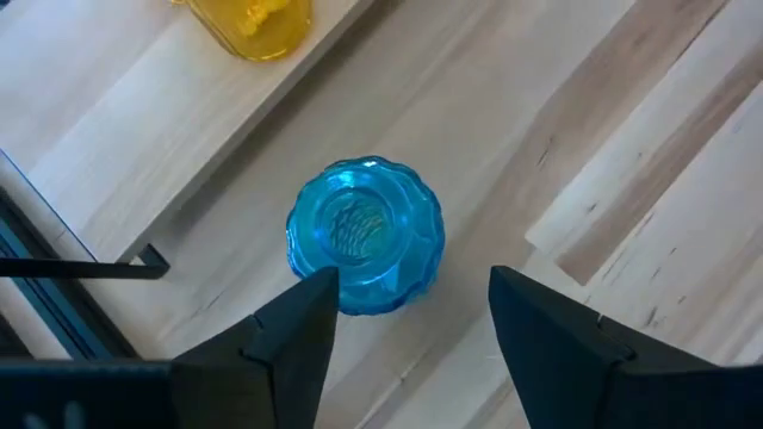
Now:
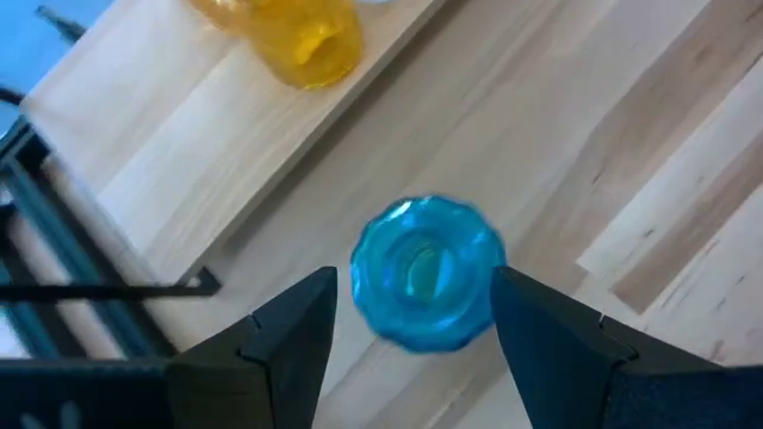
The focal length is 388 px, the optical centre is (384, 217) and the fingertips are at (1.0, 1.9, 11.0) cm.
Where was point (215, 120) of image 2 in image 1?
[160, 92]
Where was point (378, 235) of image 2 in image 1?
[314, 196]
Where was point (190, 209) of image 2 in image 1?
[131, 185]
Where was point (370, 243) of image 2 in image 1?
[303, 203]
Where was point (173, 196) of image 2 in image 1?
[113, 172]
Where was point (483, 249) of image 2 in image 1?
[420, 210]
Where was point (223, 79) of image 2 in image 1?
[169, 49]
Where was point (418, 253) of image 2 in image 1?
[353, 210]
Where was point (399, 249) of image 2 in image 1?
[332, 206]
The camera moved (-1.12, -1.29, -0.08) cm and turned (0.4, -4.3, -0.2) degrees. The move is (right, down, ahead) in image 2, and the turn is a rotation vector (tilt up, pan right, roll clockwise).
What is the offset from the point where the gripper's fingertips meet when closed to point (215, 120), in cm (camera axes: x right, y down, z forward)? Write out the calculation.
In image 1: (160, 92)
Lens distortion: small
Without the rotation = (160, 92) rotated by (-0.4, 4.3, 0.2) degrees = (198, 99)
Disparity in y = 99 - 120 = -21 px
Pixels from centre = 99 - 217 = -118 px
Depth = (focal length × move down - pixels from centre × move ahead) / disparity = (388 × (-1.29) - (-118) × (-0.08)) / (-21) = (-500.52 - 9.44) / (-21) = -509.96 / (-21) = 24.3 cm
Right of the camera = (x - centre x) × depth / focal length = (215 - 384) × 24.3 / 388 = -10.6 cm
Down from the camera = (y - centre y) × depth / focal length = (120 - 217) × 24.3 / 388 = -6.1 cm
Offset = (right, down, depth) - fingertips = (-10.6, -6.1, 24.3) - (1.0, 1.9, 11.0) = (-11.6, -8.0, 13.3) cm
Between the fingers? no
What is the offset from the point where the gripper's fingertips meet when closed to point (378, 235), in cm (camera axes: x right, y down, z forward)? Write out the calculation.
In image 1: (314, 196)
Lens distortion: small
Without the rotation = (314, 196) rotated by (-0.4, 4.3, 0.2) degrees = (344, 199)
Disparity in y = 199 - 235 = -36 px
Pixels from centre = 199 - 217 = -18 px
Depth = (focal length × move down - pixels from centre × move ahead) / disparity = (388 × (-1.29) - (-18) × (-0.08)) / (-36) = (-500.52 - 1.44) / (-36) = -501.96 / (-36) = 13.9 cm
Right of the camera = (x - centre x) × depth / focal length = (378 - 384) × 13.9 / 388 = -0.2 cm
Down from the camera = (y - centre y) × depth / focal length = (235 - 217) × 13.9 / 388 = 0.6 cm
Offset = (right, down, depth) - fingertips = (-0.2, 0.6, 13.9) - (1.0, 1.9, 11.0) = (-1.2, -1.3, 2.9) cm
Between the fingers? no
